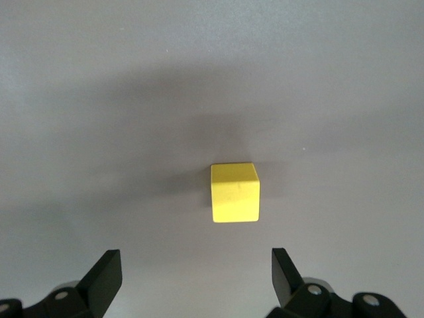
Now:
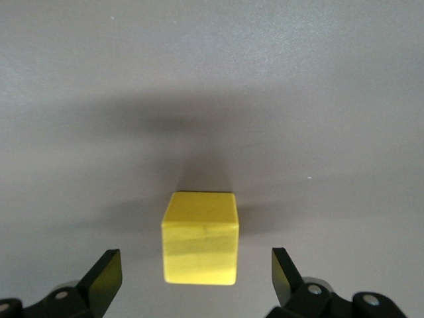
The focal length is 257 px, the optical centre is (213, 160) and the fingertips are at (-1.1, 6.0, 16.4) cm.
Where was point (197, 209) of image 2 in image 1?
[231, 174]
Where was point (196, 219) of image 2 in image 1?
[231, 180]
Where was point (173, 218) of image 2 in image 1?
[217, 181]
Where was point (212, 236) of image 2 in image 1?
[243, 190]
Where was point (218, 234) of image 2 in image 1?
[247, 188]
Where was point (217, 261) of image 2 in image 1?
[246, 205]
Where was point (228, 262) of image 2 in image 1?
[254, 205]
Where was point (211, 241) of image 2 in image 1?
[242, 193]
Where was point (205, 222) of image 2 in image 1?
[237, 181]
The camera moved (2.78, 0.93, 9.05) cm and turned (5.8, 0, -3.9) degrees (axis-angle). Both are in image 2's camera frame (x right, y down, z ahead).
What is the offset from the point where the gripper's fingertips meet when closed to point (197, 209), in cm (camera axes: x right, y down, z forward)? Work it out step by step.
In image 1: (231, 174)
Lens distortion: small
With the camera's turn undone = (231, 174) rotated by (-5.8, 0, 3.9) degrees = (229, 202)
Shift in x = 229 - 197 = 32 px
Pixels from centre = 229 - 213 = 16 px
Depth = (focal length * move right - pixels from centre * move ahead) / shift = (257 * 2.78 - 16 * 9.05) / 32 = (714.46 - 144.8) / 32 = 569.66 / 32 = 17.8 cm
Right of the camera = (x - centre x) * depth / focal length = (197 - 213) * 17.8 / 257 = -1.1 cm
Down from the camera = (y - centre y) * depth / focal length = (209 - 160) * 17.8 / 257 = 3.4 cm
From the fingertips = (right, down, depth) - fingertips = (-1.1, 3.4, 17.8) - (-1.1, 6.0, 16.4) = (0.0, -2.6, 1.4) cm
Between the fingers? no
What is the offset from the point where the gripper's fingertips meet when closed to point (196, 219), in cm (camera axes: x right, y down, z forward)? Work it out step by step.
In image 1: (231, 180)
Lens distortion: small
With the camera's turn undone = (231, 180) rotated by (-5.8, 0, 3.9) degrees = (229, 208)
Shift in x = 229 - 196 = 33 px
Pixels from centre = 229 - 213 = 16 px
Depth = (focal length * move right - pixels from centre * move ahead) / shift = (257 * 2.78 - 16 * 9.05) / 33 = (714.46 - 144.8) / 33 = 569.66 / 33 = 17.3 cm
Right of the camera = (x - centre x) * depth / focal length = (196 - 213) * 17.3 / 257 = -1.1 cm
Down from the camera = (y - centre y) * depth / focal length = (219 - 160) * 17.3 / 257 = 4.0 cm
From the fingertips = (right, down, depth) - fingertips = (-1.1, 4.0, 17.3) - (-1.1, 6.0, 16.4) = (0.0, -2.0, 0.9) cm
Between the fingers? no
